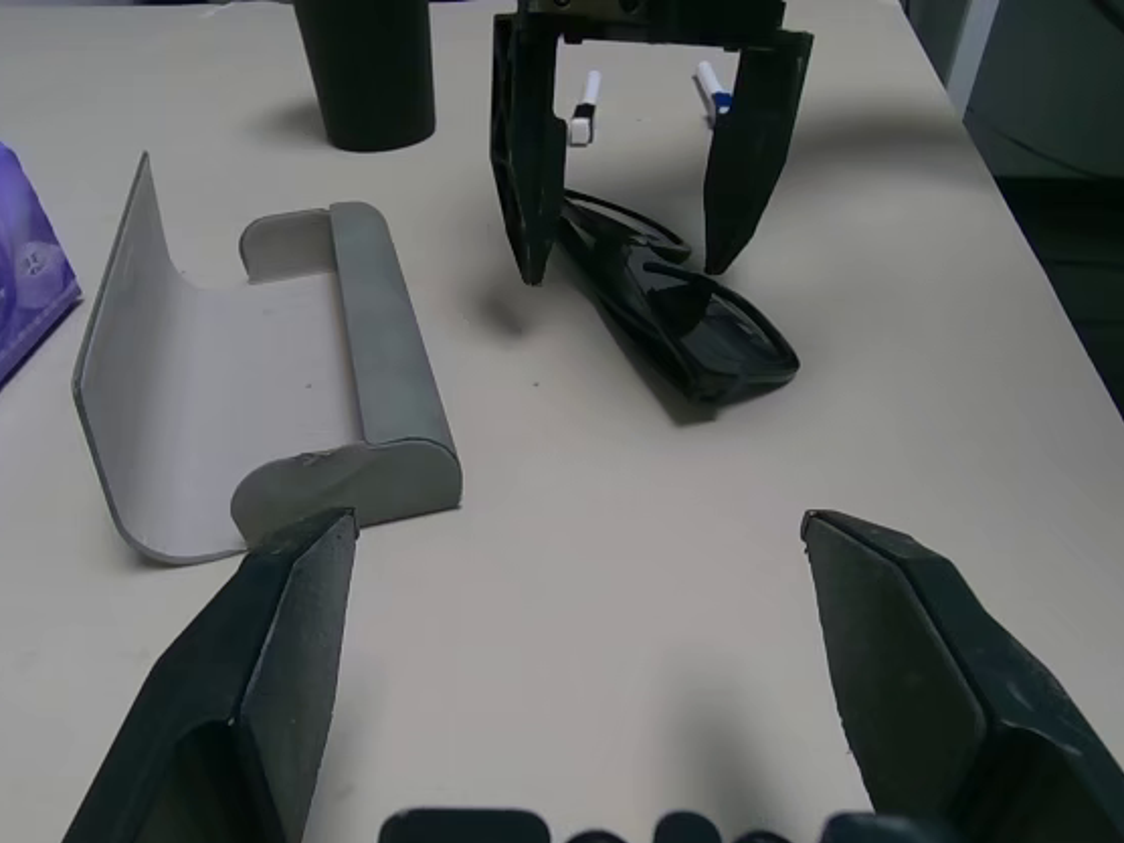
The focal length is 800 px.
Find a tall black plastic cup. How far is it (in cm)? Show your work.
Position in the image: (366, 45)
Opposite edges: (314, 77), (431, 70)
Size in pixels = √((431 - 314)² + (77 - 70)²) = 117 px
Real size ≈ 6.0 cm
Distance from the camera = focal length · real size / size in pixels = 800 · 6.0 / 117 = 41.0 cm
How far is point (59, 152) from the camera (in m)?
0.454
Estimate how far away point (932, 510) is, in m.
0.199
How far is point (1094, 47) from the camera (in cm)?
176.0
